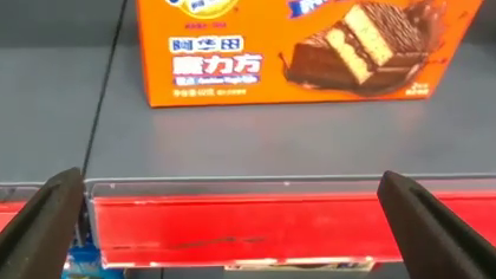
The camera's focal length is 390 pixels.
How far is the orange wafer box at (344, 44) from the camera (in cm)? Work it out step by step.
Physical size: about 17.7 cm
Edge pixels: (141, 44), (458, 44)
Size in pixels = 458 - 141 = 317 px
Depth = focal length * physical size / size in pixels = 390 * 17.7 / 317 = 21.8 cm
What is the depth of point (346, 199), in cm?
20.4
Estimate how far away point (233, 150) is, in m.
0.220
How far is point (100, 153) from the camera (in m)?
0.220
